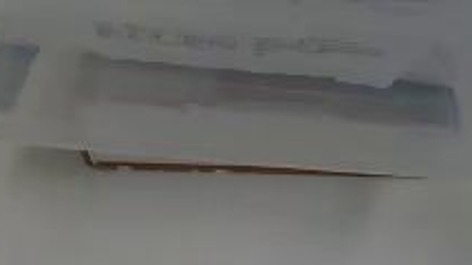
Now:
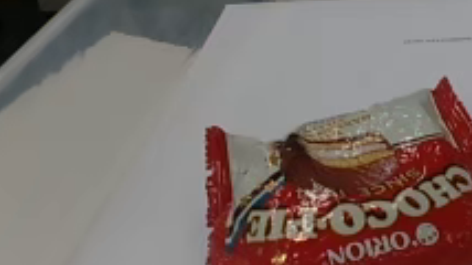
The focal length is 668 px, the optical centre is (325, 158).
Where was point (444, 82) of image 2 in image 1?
out of view
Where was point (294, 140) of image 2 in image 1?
out of view
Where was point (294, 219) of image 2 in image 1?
out of view
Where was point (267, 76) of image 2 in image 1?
out of view
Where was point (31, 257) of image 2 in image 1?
out of view
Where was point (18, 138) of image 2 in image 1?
out of view
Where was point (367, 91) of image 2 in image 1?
out of view
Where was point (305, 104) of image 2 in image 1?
out of view
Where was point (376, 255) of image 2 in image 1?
out of view
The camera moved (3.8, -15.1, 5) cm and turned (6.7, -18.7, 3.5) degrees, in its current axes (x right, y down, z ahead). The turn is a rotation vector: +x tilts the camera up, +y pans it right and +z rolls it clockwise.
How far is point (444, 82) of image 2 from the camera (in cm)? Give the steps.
Same point in image 1: out of view, so can't triangulate
Estimated depth ~ 28.5 cm
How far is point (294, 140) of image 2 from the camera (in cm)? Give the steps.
Same point in image 1: out of view, so can't triangulate
Estimated depth ~ 25.6 cm
